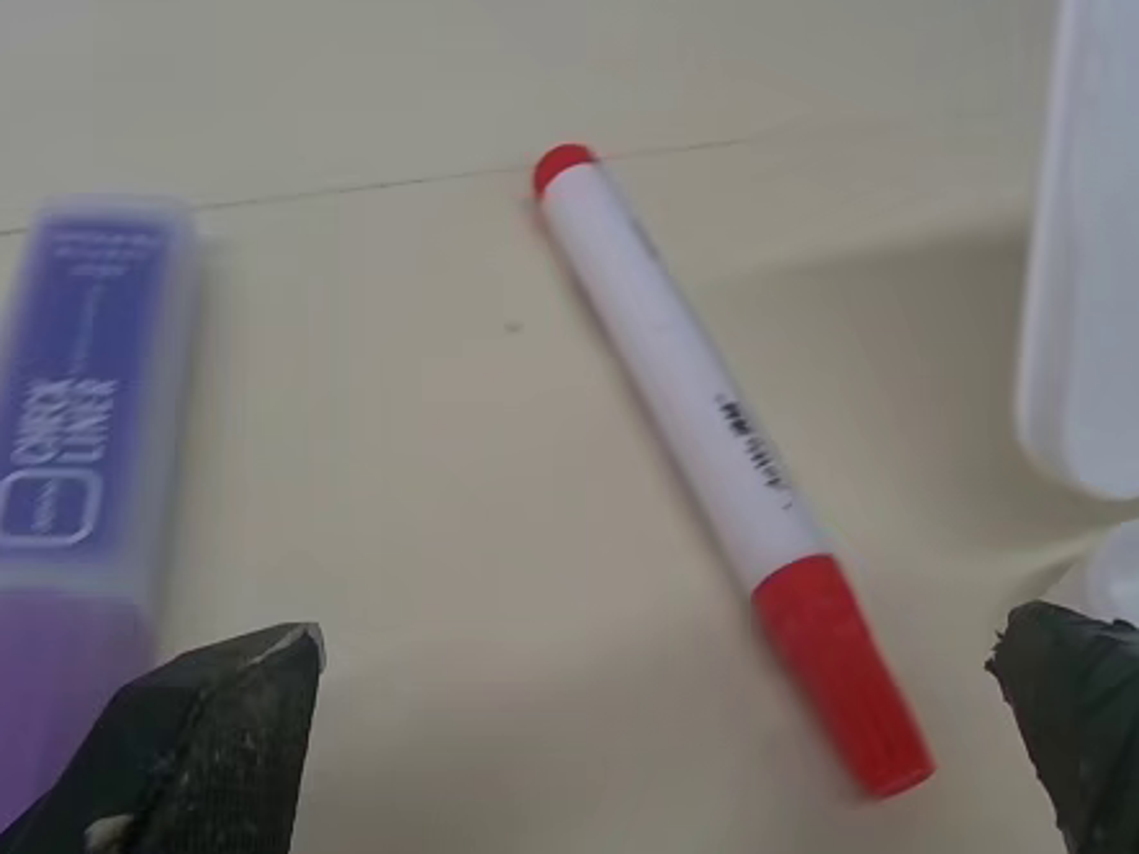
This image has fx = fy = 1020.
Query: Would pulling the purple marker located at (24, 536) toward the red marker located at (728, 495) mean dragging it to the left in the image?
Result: no
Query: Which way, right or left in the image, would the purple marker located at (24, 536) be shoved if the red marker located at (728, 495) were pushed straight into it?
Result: left
